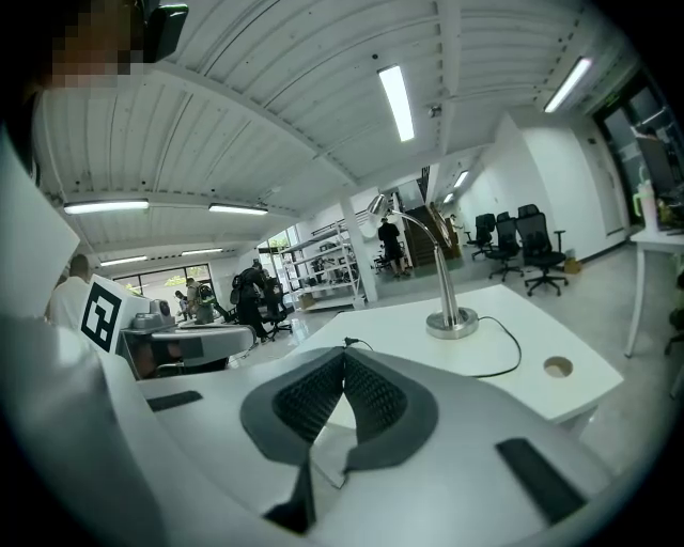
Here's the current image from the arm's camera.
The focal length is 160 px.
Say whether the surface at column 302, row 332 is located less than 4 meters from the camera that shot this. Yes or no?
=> Yes.
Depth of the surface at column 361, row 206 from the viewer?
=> 5.01 meters.
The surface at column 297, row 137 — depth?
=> 1.76 meters.
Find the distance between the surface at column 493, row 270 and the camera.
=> 2.73 meters.
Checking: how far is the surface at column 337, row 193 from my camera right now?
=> 3.84 meters.
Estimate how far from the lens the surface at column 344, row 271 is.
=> 3.98 meters.
